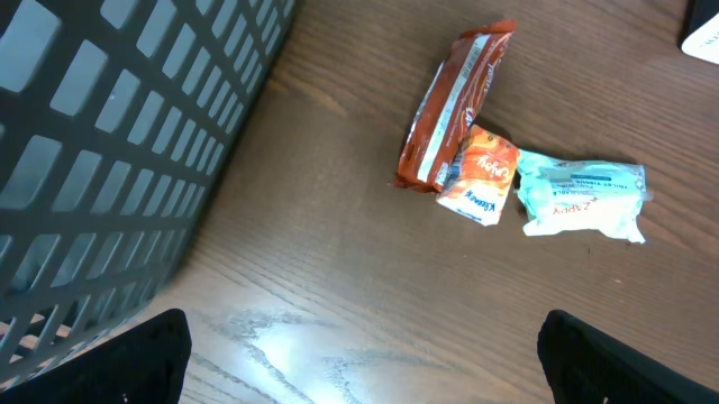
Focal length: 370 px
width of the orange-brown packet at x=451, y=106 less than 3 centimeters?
no
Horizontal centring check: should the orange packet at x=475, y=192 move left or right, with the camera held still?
left
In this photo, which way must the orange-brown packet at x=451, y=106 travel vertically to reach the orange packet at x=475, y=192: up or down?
down
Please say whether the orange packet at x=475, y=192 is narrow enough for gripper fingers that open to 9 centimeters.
yes
